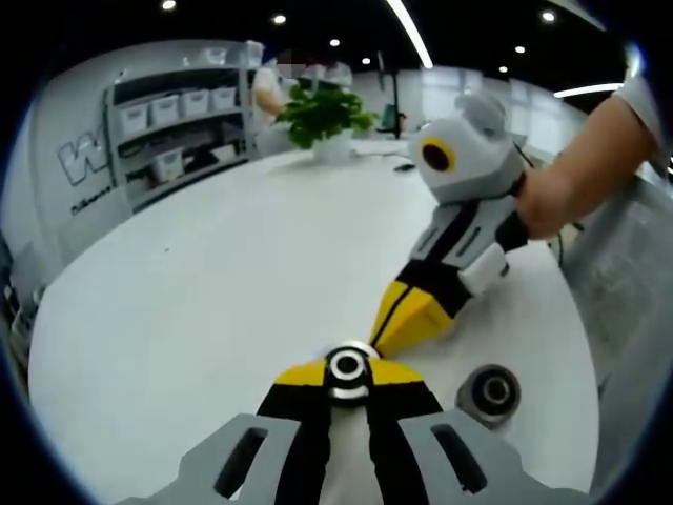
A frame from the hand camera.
depth to the spot at pixel x=186, y=381 - 12.1 centimetres
the spot at pixel x=300, y=340 distance to camera - 16.0 centimetres
true distance the spot at pixel x=510, y=318 to the spot at pixel x=186, y=381 - 27.6 centimetres
range to the spot at pixel x=184, y=204 - 53.4 centimetres
depth of the spot at pixel x=219, y=258 - 26.5 centimetres
greater camera distance (the spot at pixel x=312, y=96, the spot at pixel x=510, y=318) - the spot at pixel x=312, y=96
camera depth of the spot at pixel x=337, y=85 - 336.0 centimetres
